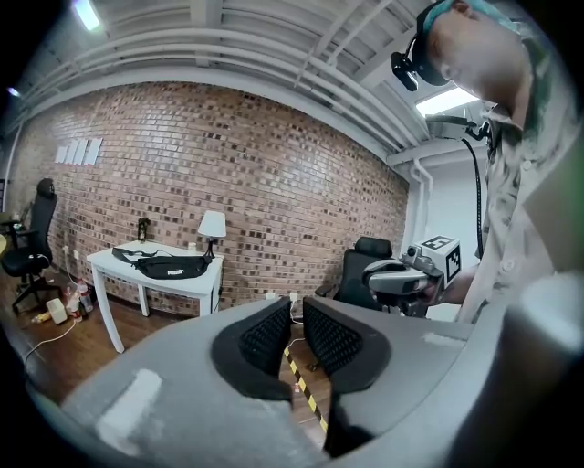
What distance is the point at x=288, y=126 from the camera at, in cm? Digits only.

120.5

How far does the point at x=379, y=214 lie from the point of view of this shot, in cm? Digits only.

177.4

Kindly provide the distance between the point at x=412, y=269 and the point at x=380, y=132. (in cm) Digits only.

208.1

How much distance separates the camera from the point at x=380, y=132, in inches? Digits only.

55.8

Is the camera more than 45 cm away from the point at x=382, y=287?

No

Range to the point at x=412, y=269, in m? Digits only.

0.196

